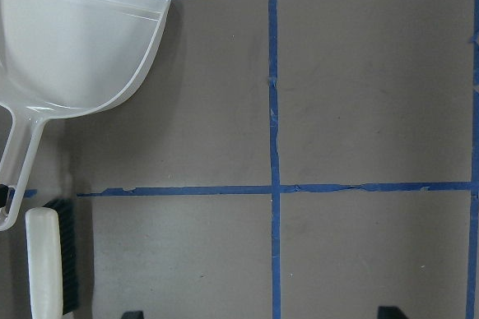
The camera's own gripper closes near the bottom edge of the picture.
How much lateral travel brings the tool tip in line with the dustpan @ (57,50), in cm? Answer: 22 to the left
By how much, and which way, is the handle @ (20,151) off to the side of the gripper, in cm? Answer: 24 to the left
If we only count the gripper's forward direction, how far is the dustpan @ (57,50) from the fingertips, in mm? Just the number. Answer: 327
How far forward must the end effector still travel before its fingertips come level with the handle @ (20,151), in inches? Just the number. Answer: 10
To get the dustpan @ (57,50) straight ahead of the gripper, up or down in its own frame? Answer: up
